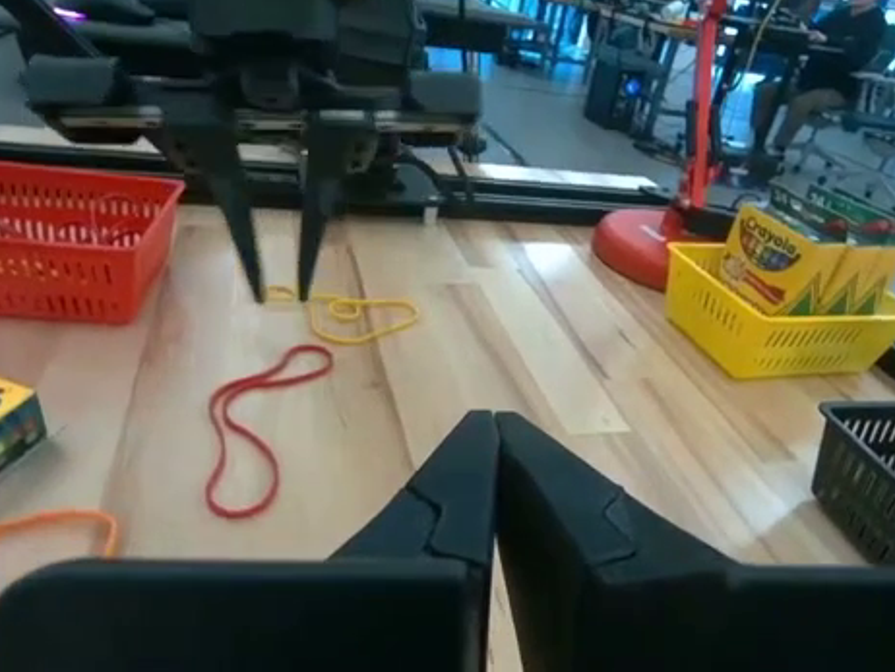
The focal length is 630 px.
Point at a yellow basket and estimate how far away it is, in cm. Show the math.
Pixel: (764, 345)
Opposite edges: (667, 293), (880, 354)
Size in the image = sqrt((880 - 667)^2 + (354 - 293)^2) = 222 px
True size ≈ 15.3 cm
Depth = focal length * true size / size in the image = 630 * 15.3 / 222 = 43.4 cm
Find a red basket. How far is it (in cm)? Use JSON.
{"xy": [45, 258], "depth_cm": 34.0}
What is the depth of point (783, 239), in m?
0.422
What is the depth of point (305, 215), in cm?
27.4
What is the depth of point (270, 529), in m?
0.267
